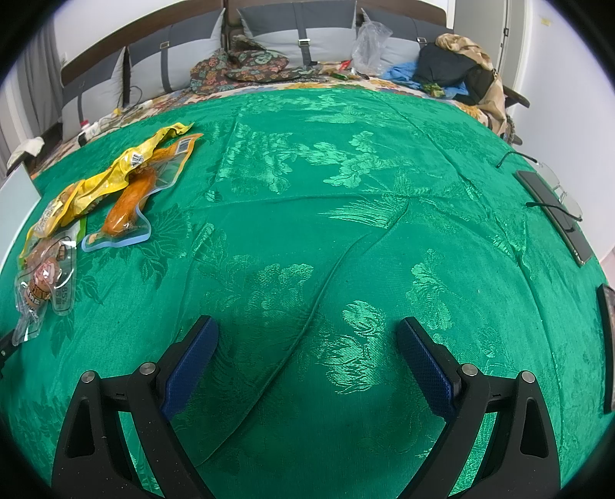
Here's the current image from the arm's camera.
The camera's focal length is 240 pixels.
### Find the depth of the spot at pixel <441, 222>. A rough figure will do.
Around 16 centimeters.

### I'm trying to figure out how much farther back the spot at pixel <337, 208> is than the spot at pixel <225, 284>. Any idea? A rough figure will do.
Around 4 centimeters.

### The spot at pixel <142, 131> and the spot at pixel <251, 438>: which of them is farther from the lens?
The spot at pixel <142, 131>.

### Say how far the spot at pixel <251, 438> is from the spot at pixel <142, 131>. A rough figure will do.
Around 48 centimeters.

